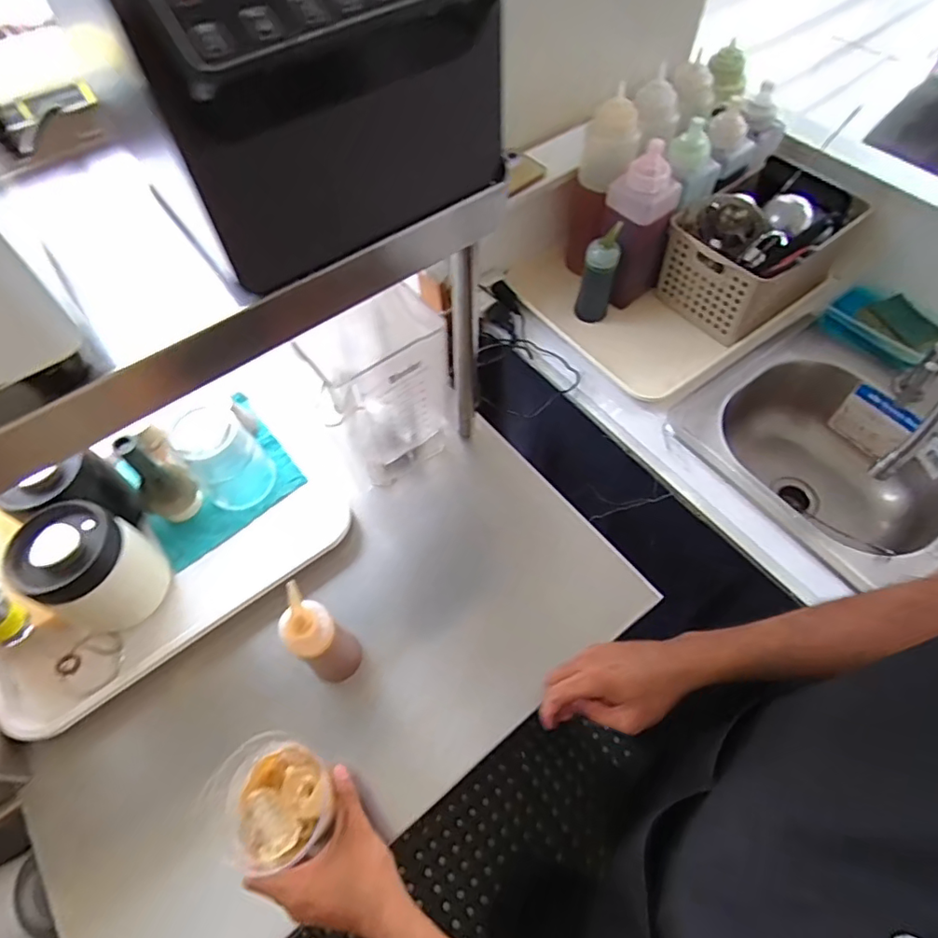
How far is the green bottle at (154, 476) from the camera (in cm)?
64.6
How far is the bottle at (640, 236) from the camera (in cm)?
86.5
